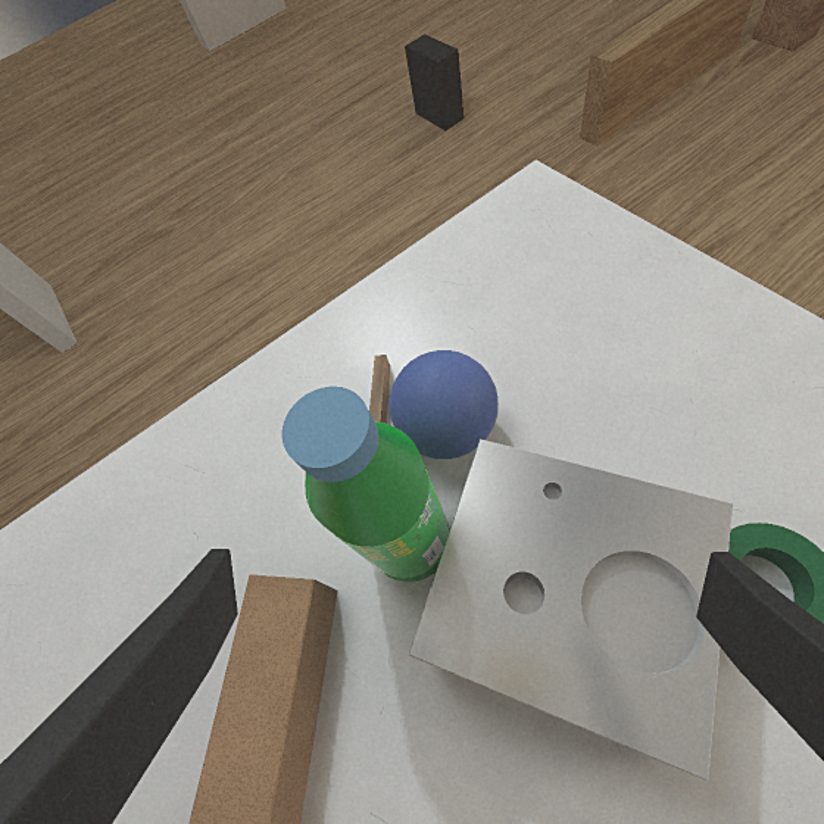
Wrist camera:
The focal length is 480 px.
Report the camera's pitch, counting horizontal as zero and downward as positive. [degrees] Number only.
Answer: 60
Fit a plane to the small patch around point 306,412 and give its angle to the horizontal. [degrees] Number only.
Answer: 0
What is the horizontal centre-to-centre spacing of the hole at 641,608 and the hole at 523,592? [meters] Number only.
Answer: 0.05
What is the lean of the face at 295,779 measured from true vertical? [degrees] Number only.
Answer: 0
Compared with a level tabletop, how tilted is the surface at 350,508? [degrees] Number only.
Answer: 68
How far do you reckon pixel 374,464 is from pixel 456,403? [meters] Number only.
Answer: 0.10
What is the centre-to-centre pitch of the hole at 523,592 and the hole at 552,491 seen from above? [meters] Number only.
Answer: 0.05
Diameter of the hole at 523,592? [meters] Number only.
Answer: 0.02
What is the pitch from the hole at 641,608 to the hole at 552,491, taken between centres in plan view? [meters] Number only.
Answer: 0.06
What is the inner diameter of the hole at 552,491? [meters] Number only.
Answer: 0.01
